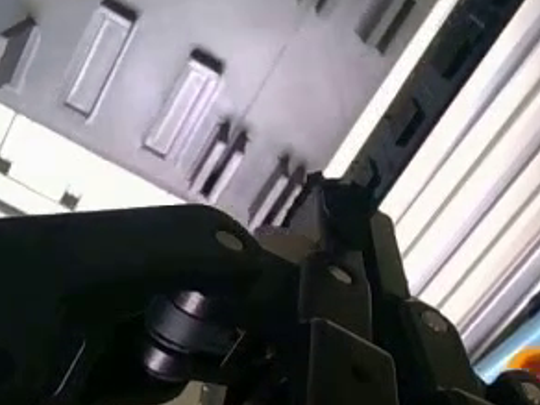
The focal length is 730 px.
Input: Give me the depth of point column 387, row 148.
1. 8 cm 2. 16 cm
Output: 2. 16 cm
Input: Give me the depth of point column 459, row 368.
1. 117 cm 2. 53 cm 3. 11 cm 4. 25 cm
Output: 3. 11 cm
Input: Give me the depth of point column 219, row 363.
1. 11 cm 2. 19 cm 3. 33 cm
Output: 1. 11 cm
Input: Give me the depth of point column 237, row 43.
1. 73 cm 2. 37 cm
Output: 2. 37 cm
